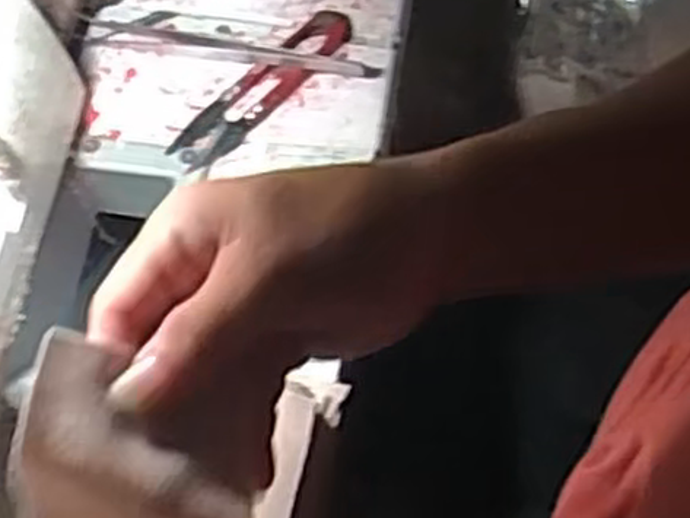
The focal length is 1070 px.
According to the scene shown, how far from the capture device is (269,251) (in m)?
0.295

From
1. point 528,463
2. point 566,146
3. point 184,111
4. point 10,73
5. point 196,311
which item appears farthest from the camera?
point 528,463

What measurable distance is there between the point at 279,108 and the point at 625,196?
0.195 metres

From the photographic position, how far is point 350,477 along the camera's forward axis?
1.840 ft

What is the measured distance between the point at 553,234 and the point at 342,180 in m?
0.078

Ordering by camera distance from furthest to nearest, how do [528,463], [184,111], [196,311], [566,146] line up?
[528,463], [184,111], [566,146], [196,311]

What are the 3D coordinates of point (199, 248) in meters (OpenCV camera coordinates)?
(-0.041, -0.003, 0.305)

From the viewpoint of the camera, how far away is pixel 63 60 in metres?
0.455

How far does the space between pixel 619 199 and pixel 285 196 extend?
11.8cm

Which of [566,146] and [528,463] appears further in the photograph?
[528,463]

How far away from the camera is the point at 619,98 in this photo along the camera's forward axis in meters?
0.348

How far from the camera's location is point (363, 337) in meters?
0.329

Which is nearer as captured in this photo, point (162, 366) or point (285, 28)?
point (162, 366)

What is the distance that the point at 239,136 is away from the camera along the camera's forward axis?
0.489 meters

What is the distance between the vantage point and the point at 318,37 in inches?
20.09

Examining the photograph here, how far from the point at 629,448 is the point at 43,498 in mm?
271

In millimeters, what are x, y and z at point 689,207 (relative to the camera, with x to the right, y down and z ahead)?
(118, -17, 360)

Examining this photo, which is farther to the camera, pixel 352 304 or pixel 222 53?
pixel 222 53

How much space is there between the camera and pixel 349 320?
32.0 centimetres

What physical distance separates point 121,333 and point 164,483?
4.3 centimetres

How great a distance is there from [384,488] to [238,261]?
29.3 centimetres

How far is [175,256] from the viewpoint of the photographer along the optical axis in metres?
0.305

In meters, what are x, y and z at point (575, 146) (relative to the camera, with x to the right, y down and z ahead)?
(0.074, -0.036, 0.341)
